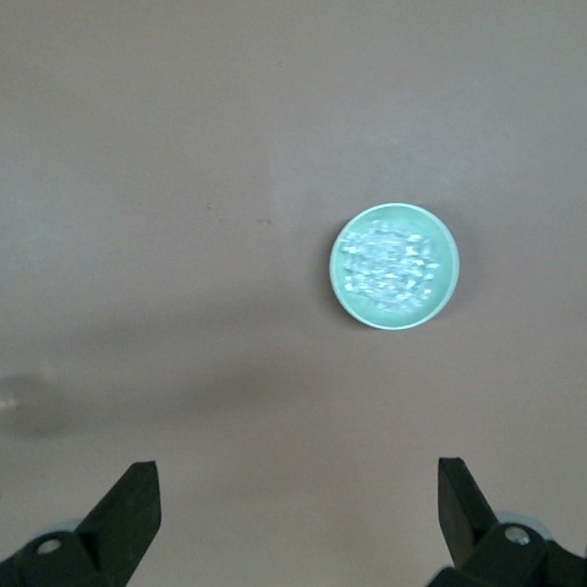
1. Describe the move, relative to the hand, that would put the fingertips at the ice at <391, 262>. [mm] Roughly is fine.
right: 82 millimetres, then up: 54 millimetres, then forward: 371 millimetres
